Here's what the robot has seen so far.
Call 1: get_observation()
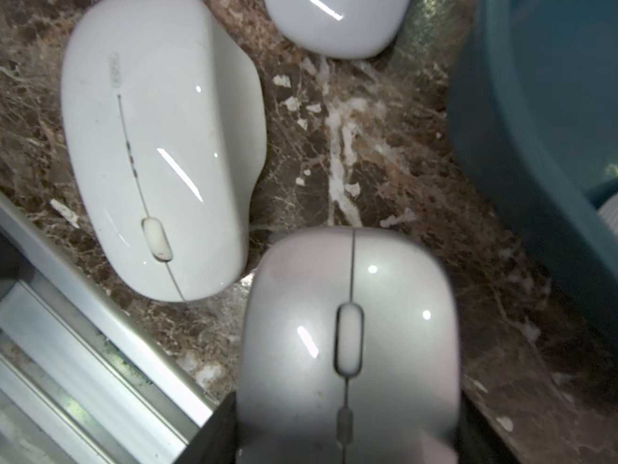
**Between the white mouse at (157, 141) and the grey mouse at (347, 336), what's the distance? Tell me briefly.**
~0.083 meters

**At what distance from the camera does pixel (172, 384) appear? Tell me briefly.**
Maybe 0.144 meters.

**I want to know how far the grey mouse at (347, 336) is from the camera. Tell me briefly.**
Approximately 0.077 meters.

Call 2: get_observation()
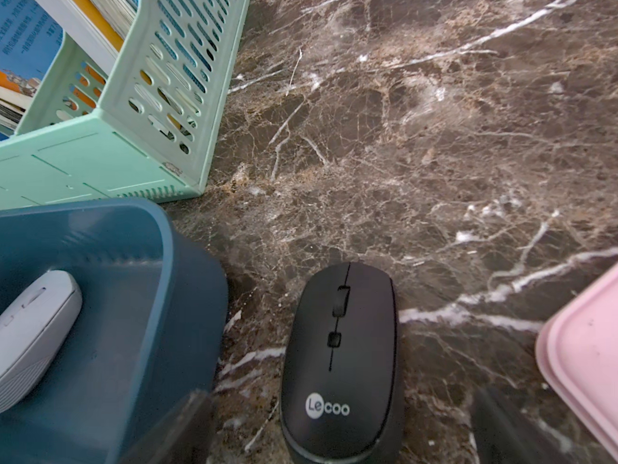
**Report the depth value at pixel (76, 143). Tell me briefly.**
0.221 meters or so.

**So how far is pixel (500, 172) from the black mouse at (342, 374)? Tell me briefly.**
~0.137 meters

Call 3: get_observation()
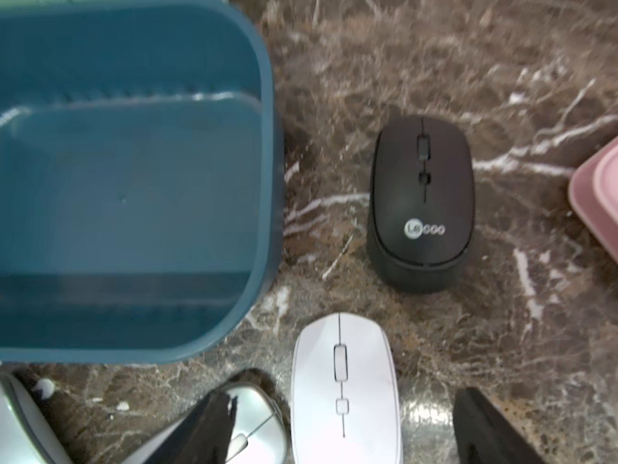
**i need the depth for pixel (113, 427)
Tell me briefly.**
0.214 meters or so.

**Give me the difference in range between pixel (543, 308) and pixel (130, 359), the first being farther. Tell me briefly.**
by 0.028 meters

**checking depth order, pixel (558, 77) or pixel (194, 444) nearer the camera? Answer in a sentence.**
Pixel (194, 444) is closest.

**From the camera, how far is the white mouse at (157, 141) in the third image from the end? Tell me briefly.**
Roughly 0.107 meters from the viewpoint.

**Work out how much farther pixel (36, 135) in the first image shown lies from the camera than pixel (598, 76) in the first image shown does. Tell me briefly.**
Close to 0.030 meters.

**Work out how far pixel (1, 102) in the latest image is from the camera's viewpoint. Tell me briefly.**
About 0.239 meters.

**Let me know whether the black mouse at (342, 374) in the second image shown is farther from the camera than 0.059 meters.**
Yes

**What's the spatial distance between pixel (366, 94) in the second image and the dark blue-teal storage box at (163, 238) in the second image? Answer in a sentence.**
It's about 0.170 meters.

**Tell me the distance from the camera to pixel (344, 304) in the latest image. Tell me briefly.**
Roughly 0.194 meters from the viewpoint.

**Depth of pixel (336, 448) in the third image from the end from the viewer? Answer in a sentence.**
I'd say 0.075 meters.

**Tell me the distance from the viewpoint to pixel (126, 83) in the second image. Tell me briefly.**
Approximately 0.216 meters.

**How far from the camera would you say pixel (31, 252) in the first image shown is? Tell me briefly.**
Approximately 0.147 meters.

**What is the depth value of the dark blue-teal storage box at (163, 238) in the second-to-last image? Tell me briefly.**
About 0.167 meters.

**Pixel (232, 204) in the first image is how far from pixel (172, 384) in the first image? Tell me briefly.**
0.083 meters or so.

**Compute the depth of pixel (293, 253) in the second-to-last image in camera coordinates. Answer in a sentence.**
It's 0.211 meters away.

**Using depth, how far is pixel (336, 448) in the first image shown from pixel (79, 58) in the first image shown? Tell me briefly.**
Just about 0.136 meters.

